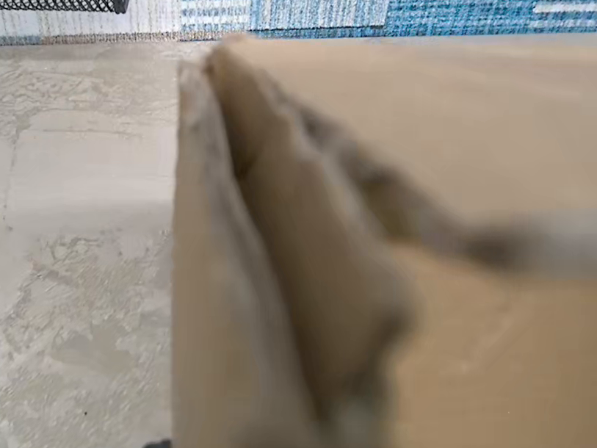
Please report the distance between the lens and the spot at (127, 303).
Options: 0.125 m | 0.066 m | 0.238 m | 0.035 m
0.238 m

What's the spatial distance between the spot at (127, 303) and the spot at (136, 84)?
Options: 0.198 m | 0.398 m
0.198 m

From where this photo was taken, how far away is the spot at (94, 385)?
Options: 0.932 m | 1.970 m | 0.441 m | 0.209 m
0.209 m

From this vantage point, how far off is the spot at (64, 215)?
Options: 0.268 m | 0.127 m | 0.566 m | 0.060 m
0.268 m

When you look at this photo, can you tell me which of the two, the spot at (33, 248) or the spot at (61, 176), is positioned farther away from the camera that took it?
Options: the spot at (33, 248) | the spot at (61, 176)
the spot at (61, 176)

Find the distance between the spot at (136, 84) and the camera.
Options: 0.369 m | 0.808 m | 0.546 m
0.369 m

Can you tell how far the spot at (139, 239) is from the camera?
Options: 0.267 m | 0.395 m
0.267 m

